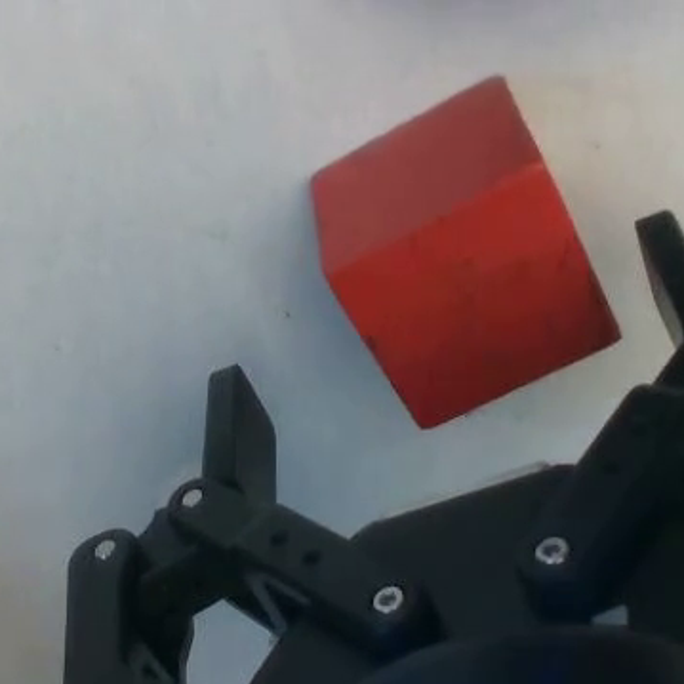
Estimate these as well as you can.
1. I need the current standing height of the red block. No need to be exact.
0.05 m
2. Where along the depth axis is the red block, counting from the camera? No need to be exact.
0.24 m
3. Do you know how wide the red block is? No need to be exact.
0.05 m
